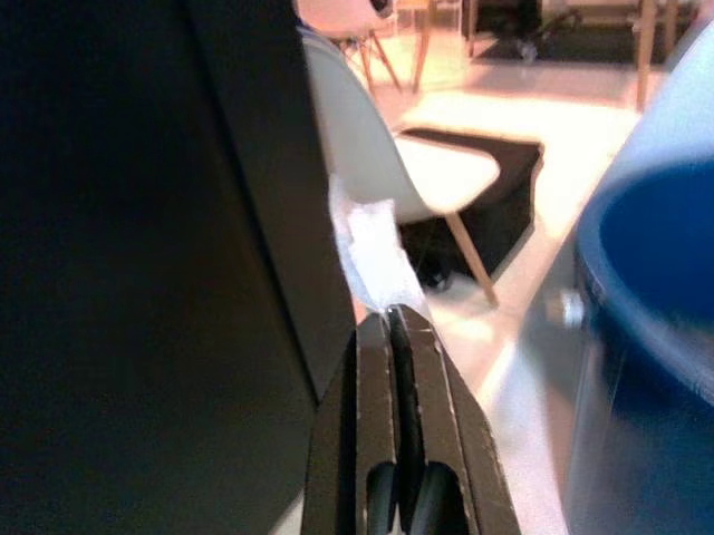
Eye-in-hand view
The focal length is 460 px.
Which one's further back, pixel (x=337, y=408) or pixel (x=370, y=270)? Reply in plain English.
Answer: Pixel (x=370, y=270) is further.
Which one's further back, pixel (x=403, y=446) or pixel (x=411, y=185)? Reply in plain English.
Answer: Pixel (x=411, y=185) is further.
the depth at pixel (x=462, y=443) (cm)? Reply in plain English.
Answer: Estimated at 7.0 cm.
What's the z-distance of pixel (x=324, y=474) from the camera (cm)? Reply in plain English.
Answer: Around 6.6 cm.
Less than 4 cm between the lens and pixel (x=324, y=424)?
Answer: nope
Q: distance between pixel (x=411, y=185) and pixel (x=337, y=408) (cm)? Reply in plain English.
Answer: I'd say 73.3 cm.
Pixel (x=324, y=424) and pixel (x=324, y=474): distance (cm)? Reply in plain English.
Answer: Around 0.9 cm.
